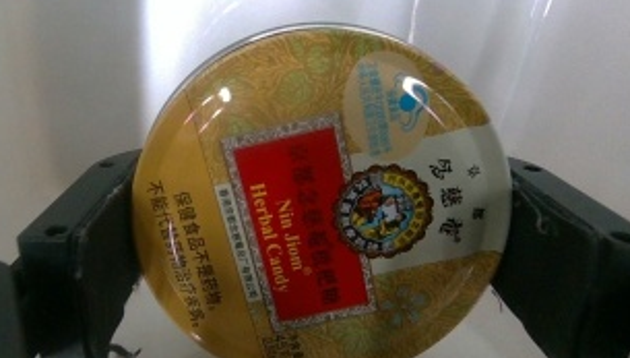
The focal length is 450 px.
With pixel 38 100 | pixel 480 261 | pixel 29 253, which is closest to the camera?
pixel 29 253

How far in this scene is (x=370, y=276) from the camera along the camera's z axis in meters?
0.085

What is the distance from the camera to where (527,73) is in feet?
0.506

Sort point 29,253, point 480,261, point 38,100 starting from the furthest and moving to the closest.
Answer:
point 38,100 → point 480,261 → point 29,253

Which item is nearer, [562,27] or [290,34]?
[290,34]

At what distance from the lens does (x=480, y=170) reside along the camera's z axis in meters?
0.082

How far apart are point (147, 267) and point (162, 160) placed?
2.1 centimetres

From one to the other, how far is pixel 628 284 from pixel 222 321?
66 mm

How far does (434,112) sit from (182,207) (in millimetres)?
46

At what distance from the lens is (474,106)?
0.079m

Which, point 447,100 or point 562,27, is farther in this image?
point 562,27

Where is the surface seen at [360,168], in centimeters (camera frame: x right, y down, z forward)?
(0.8, -0.2, 7.8)

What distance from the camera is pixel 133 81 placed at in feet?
0.436

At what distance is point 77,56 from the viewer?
126mm

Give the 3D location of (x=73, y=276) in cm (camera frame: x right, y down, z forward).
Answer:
(-3.6, 1.4, 6.3)

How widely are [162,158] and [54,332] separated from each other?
0.104 feet

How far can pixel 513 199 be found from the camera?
88mm

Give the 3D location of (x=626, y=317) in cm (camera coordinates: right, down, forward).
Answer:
(4.7, 2.1, 7.5)

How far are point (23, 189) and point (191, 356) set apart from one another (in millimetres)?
100

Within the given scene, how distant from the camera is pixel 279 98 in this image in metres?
0.073

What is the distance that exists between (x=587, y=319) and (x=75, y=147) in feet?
0.460

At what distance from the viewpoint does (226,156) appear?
0.247 ft

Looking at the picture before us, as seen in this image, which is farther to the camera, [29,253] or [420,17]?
[420,17]
